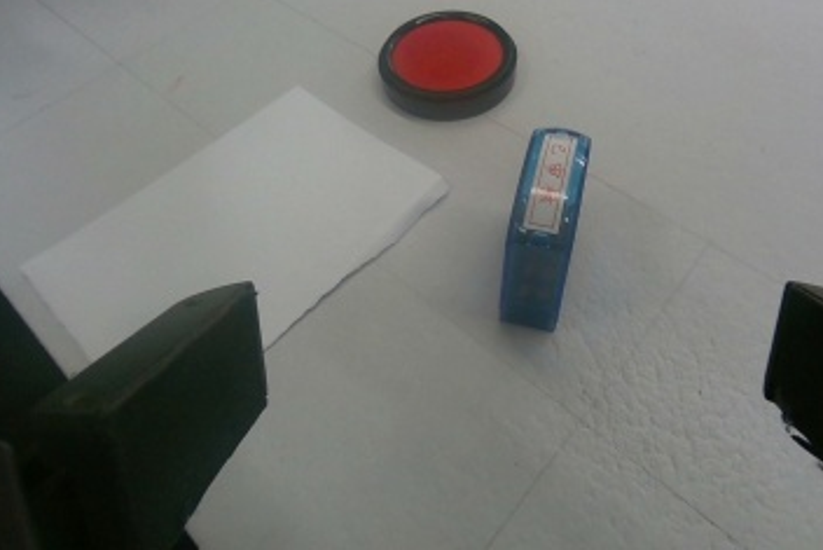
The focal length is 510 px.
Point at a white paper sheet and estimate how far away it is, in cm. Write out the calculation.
Pixel: (277, 211)
Opposite edges: (83, 346), (389, 146)
Span in pixels = √((389 - 83)² + (346 - 146)²) = 366 px
Real span ≈ 14.8 cm
Distance = focal length × real span / span in pixels = 510 × 14.8 / 366 = 20.6 cm
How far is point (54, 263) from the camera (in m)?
0.214
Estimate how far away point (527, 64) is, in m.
0.264
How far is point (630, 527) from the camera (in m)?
0.156
